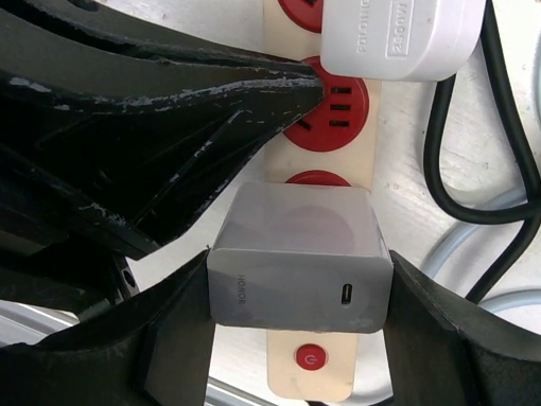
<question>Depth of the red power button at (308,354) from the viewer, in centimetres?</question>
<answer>20.0cm</answer>
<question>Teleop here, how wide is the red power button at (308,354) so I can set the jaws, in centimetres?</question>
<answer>1.5cm</answer>
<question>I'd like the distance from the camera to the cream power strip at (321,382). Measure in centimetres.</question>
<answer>20.8cm</answer>
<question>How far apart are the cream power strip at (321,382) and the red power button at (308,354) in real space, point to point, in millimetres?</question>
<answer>20mm</answer>
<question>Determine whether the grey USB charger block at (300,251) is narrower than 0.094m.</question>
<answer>Yes</answer>
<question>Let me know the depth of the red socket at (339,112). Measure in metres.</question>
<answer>0.157m</answer>
